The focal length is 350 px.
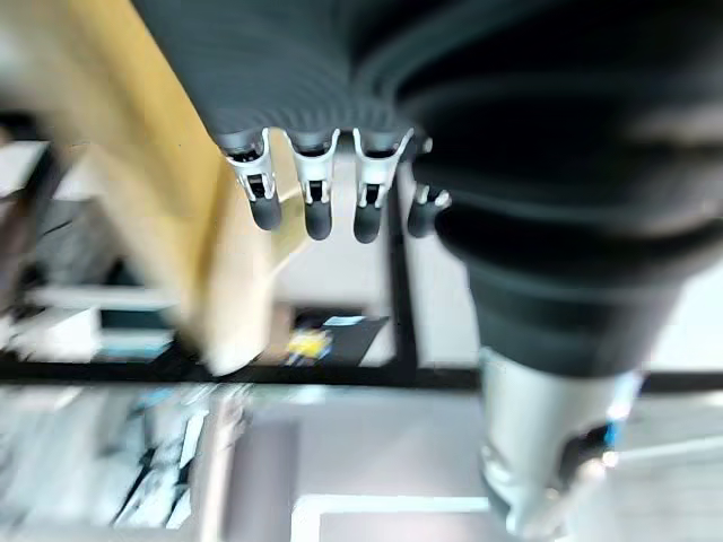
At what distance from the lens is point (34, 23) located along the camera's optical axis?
0.375 feet

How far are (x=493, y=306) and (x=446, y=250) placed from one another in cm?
1.6

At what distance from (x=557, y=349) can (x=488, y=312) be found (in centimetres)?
1.5

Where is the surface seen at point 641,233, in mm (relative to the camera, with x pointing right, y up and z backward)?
(40, 9, -52)

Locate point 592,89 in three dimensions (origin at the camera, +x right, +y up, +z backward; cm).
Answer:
(2.6, 2.4, -4.1)

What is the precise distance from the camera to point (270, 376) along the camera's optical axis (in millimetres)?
255

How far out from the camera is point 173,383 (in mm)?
251

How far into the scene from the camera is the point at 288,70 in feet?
0.20

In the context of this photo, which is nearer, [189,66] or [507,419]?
[189,66]

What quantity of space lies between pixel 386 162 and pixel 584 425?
3.91 inches

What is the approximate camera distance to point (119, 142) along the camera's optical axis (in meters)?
0.15

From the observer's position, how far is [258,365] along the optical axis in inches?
10.34

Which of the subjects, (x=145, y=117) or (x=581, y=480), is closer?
(x=581, y=480)

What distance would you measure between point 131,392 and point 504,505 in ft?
0.84

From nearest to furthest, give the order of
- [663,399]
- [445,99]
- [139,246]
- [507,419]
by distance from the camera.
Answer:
[445,99] → [507,419] → [139,246] → [663,399]

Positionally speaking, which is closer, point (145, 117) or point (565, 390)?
point (565, 390)

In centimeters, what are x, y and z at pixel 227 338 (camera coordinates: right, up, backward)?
(-9.4, -3.0, -23.2)

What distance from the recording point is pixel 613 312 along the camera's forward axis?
62 millimetres

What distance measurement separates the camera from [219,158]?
24.6 centimetres

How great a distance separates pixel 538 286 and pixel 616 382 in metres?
0.03

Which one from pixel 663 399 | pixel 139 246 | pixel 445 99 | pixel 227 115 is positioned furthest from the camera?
pixel 663 399

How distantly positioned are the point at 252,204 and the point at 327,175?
39mm

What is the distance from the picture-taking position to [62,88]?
0.418ft
